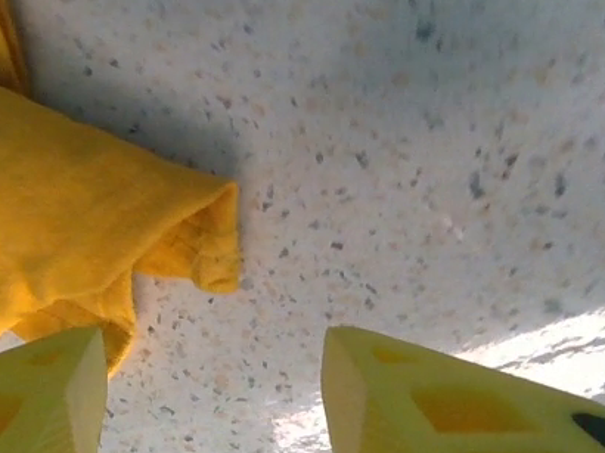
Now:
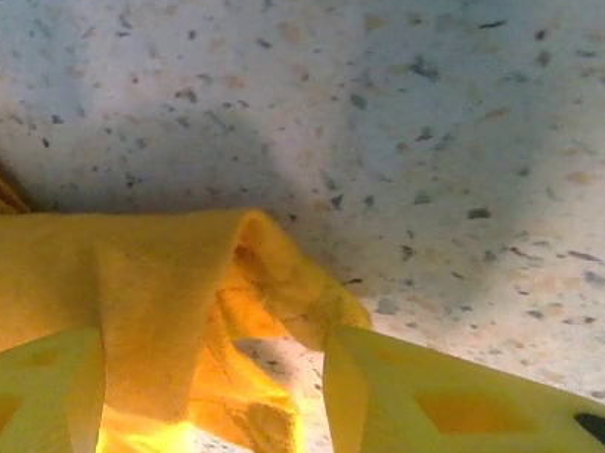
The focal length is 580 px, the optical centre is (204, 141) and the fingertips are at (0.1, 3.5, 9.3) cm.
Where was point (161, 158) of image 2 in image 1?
[172, 125]
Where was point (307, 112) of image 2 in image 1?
[289, 150]
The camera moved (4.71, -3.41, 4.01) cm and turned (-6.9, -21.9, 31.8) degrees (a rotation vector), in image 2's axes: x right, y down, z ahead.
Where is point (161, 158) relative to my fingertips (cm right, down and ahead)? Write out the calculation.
Match in image 1: (172, 125)
Lens distortion: small
With the camera's turn undone = (172, 125) rotated by (6.9, 21.9, -31.8) degrees = (366, 12)
Disparity in x = 366 - 161 = 205 px
Pixels from centre = 366 - 204 = 162 px
Depth = (focal length * move right - pixels from centre * move ahead) / disparity = (580 * 4.71 - 162 * 4.01) / 205 = (2731.8 - 649.62) / 205 = 2082.18 / 205 = 10.2 cm
Right of the camera = (x - centre x) * depth / focal length = (161 - 204) * 10.2 / 580 = -0.8 cm
Down from the camera = (y - centre y) * depth / focal length = (158 - 141) * 10.2 / 580 = 0.3 cm
From the fingertips = (right, down, depth) - fingertips = (-0.8, 0.3, 10.2) - (0.1, 3.5, 9.3) = (-0.9, -3.2, 0.9) cm
Would the fingertips close on that exact spot? no
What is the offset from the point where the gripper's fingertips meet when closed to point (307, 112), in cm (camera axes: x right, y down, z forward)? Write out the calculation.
Match in image 1: (289, 150)
Lens distortion: small
With the camera's turn undone = (289, 150) rotated by (6.9, 21.9, -31.8) degrees = (501, -41)
Disparity in x = 501 - 307 = 194 px
Pixels from centre = 501 - 204 = 297 px
Depth = (focal length * move right - pixels from centre * move ahead) / disparity = (580 * 4.71 - 297 * 4.01) / 194 = (2731.8 - 1190.97) / 194 = 1540.83 / 194 = 7.9 cm
Right of the camera = (x - centre x) * depth / focal length = (307 - 204) * 7.9 / 580 = 1.4 cm
Down from the camera = (y - centre y) * depth / focal length = (112 - 141) * 7.9 / 580 = -0.4 cm
From the fingertips = (right, down, depth) - fingertips = (1.4, -0.4, 7.9) - (0.1, 3.5, 9.3) = (1.3, -3.9, -1.4) cm
Would the fingertips close on that exact spot? no
